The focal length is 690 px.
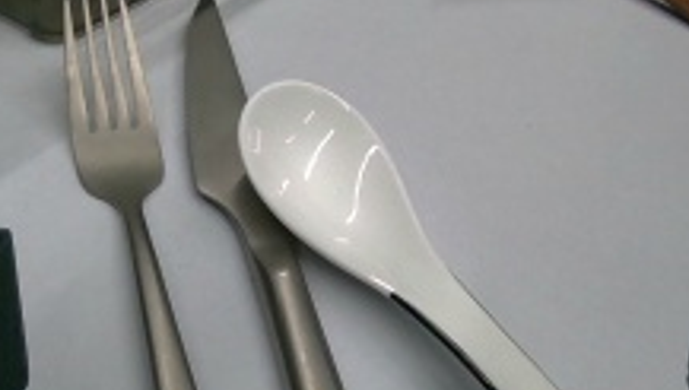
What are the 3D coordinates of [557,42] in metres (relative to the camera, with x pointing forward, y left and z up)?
(0.280, -0.083, 0.060)

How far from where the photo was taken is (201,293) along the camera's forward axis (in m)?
0.165

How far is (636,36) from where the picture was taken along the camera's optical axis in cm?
29.5

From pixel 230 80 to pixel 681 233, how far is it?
0.475 ft

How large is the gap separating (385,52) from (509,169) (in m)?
0.067

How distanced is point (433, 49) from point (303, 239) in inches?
4.78

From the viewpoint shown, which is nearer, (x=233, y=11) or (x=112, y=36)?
(x=112, y=36)

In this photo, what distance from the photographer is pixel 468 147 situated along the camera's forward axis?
8.79 inches

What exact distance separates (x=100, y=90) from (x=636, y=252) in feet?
0.537

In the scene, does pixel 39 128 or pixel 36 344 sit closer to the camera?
pixel 36 344

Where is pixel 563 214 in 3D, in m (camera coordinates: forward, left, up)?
(0.210, -0.065, -0.006)

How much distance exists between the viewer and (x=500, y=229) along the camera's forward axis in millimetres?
200

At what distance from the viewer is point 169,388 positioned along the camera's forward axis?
14.1 centimetres

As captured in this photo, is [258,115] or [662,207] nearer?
[258,115]

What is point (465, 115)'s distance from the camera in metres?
0.235

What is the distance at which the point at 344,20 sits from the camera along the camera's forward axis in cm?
26.4

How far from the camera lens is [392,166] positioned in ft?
0.623
